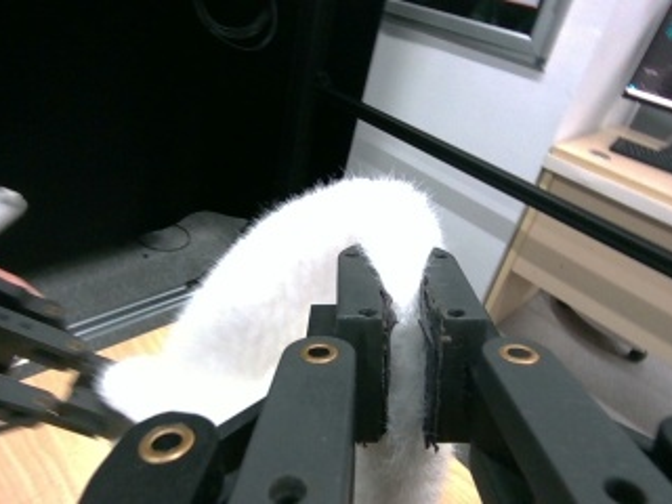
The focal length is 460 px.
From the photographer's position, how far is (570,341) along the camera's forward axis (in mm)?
1682

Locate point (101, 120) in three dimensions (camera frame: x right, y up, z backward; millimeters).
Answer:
(-684, 385, -1358)

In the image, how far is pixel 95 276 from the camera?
1.583 meters

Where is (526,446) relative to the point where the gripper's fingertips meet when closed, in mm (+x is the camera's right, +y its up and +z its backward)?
(10, -17, 57)

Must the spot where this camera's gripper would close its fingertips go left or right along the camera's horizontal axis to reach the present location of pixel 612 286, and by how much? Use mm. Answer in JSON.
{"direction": "right", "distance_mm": 755}

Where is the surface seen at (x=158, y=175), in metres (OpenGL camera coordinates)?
(-0.611, 0.265, -1.598)

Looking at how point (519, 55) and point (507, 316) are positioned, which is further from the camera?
point (507, 316)

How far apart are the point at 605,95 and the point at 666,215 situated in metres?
0.437

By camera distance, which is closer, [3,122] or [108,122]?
[3,122]

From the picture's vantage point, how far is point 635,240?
85.6 centimetres

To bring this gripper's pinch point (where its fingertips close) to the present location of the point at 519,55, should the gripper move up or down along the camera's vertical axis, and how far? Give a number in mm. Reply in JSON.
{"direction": "up", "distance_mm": 528}

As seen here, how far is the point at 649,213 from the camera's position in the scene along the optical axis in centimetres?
107.6

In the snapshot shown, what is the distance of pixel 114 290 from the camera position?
5.062ft

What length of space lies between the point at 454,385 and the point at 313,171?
4.956 ft

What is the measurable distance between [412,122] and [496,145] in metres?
0.304

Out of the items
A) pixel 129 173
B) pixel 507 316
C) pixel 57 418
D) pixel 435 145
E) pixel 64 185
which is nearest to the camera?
pixel 57 418

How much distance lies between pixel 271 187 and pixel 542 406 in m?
1.775

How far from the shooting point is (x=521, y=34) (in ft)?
3.843

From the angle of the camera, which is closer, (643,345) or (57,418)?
(57,418)

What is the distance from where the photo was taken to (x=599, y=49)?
1088mm

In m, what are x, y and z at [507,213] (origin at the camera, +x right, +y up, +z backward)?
(0.520, 0.118, -1.363)

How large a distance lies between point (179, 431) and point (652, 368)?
6.603 ft

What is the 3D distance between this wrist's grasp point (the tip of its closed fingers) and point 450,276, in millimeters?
22

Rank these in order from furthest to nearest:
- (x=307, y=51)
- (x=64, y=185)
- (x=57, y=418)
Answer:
1. (x=64, y=185)
2. (x=307, y=51)
3. (x=57, y=418)

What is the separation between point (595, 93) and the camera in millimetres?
1222

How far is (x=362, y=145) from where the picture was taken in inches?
66.42

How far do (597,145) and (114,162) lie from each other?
4.808ft
